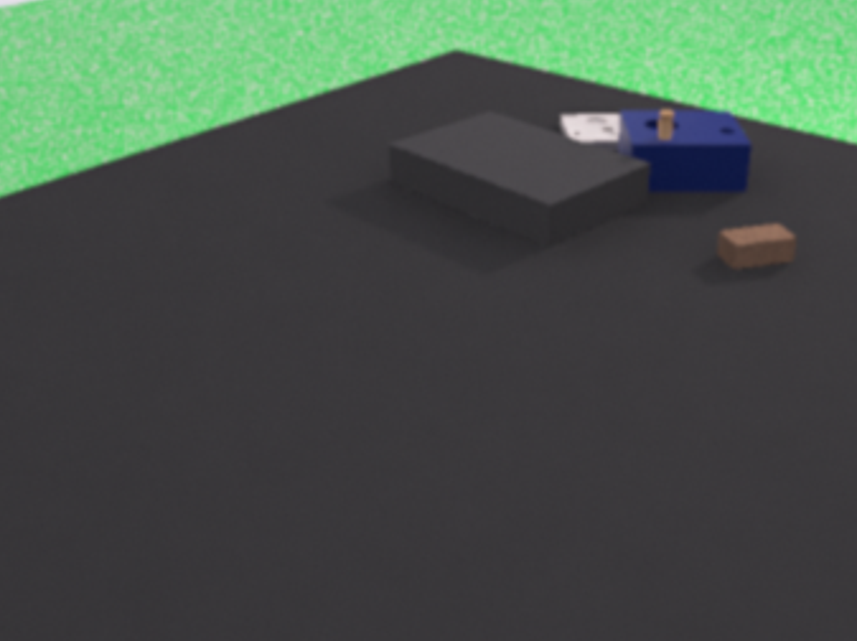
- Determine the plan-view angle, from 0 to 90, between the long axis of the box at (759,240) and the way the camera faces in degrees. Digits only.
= 76
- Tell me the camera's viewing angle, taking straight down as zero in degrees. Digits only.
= 61
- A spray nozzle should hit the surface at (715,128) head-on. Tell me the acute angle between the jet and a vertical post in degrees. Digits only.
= 0
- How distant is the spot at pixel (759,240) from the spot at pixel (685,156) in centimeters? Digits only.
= 16.2
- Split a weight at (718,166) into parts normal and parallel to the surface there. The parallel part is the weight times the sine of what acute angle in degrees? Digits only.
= 90
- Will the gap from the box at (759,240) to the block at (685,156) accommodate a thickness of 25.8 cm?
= no
